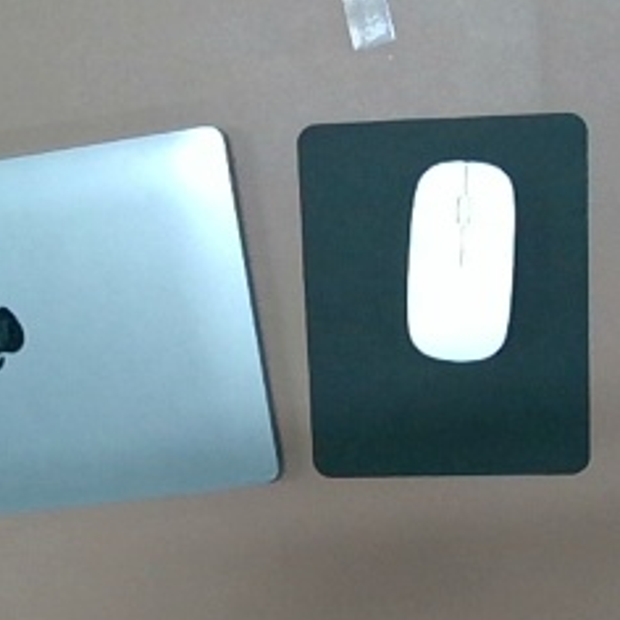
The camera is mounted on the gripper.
With a close-up lens at one fixed working distance, which of the silver laptop or the white mouse would take less scanning to image completely? Answer: The white mouse.
If a robot asked for the leftmost of the white mouse and the silver laptop picked the white mouse, did it make a mistake? Answer: Yes.
If the photo were rotated 180 degrees, which side of the silver laptop would the white mouse be on, right or left? Answer: Left.
Suppose a gap were cut just big enough for the white mouse to drop through. Could the silver laptop be dropped through it? Answer: No.
Ranked by vertical place in the image, with rank 1 nearest the top edge, which of the silver laptop or the white mouse has the lower-numbered rank? Answer: The white mouse.
